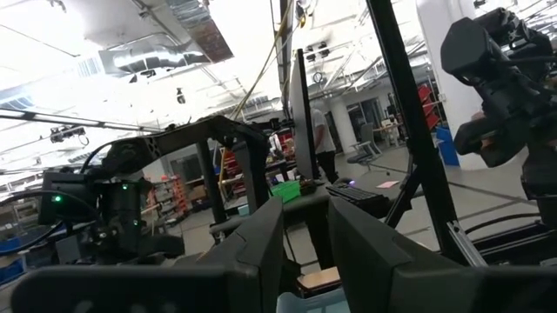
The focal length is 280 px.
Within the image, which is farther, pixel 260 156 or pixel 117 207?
pixel 260 156

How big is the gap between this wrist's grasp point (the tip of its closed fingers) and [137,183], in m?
0.444

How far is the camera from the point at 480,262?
1.664ft

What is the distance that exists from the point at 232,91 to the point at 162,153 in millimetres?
5060

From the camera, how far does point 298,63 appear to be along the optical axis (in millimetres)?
902

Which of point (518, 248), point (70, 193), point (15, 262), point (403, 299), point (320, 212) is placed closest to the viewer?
point (403, 299)

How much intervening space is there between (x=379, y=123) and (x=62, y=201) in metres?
5.342

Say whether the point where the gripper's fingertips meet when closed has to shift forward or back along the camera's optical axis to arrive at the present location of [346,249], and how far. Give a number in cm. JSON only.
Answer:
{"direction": "back", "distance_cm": 2.6}

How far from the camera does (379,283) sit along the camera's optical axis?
0.209ft

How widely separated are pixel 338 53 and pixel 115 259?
5.569 metres

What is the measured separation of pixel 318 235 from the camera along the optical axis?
1.018 meters

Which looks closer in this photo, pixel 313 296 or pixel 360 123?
pixel 313 296

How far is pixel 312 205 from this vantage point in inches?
39.61

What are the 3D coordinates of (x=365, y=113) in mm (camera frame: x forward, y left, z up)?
(5271, -1586, 857)

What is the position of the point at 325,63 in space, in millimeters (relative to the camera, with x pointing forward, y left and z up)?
(5391, -841, 1827)

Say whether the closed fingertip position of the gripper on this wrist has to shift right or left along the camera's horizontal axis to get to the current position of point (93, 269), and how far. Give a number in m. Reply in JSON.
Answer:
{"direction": "left", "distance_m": 0.035}

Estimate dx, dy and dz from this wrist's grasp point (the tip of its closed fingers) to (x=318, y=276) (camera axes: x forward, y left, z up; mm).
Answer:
(602, -83, -277)

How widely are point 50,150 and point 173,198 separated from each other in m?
2.211

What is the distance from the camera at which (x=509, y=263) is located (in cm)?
56.4

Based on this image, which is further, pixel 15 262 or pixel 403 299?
pixel 15 262

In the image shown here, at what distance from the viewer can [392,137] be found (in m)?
5.190

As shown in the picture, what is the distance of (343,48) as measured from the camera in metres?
5.340

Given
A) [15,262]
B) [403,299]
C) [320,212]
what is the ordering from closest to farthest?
[403,299], [320,212], [15,262]

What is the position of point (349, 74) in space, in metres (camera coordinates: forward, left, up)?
(5.421, -1.315, 1.637)

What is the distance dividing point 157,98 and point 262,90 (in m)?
1.840

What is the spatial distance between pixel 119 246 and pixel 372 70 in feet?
18.659

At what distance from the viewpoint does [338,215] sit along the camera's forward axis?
0.295 ft
